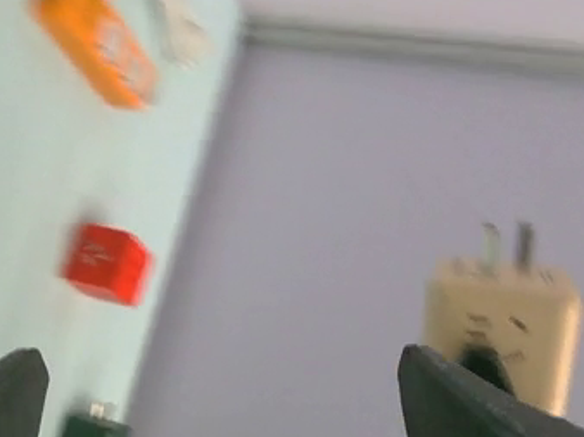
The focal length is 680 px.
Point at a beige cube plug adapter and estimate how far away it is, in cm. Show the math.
Location: (515, 308)
Edge pixels: (441, 265), (577, 343)
Span in the image = sqrt((577 - 441)^2 + (343 - 265)^2) = 157 px
Actual span: about 5.9 cm
Depth = focal length * actual span / span in the image = 680 * 5.9 / 157 = 25.6 cm
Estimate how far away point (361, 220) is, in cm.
87.0
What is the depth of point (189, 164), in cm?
84.6
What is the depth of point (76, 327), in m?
0.68
